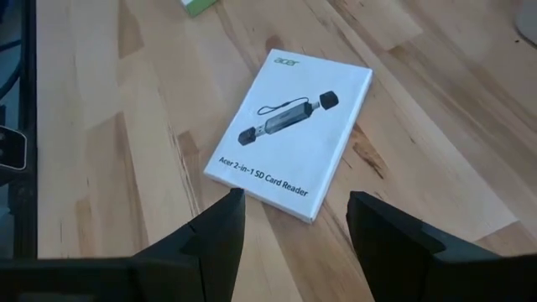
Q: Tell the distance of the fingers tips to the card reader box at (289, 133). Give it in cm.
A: approximately 8.7 cm
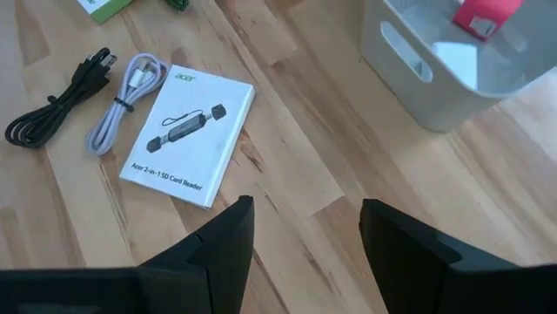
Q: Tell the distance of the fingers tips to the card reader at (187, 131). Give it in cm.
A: approximately 17.6 cm
